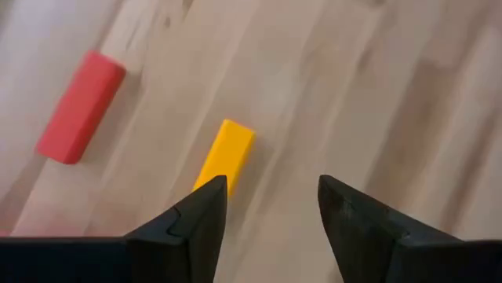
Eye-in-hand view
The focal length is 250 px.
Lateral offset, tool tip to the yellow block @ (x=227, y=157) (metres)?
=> 0.027 metres to the left
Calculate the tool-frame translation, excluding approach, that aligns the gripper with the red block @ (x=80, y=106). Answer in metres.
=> 0.123 metres to the left, 0.022 metres up
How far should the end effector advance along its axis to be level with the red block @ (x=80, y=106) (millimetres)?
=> roughly 65 millimetres
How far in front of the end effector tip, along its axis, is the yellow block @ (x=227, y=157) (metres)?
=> roughly 0.057 metres
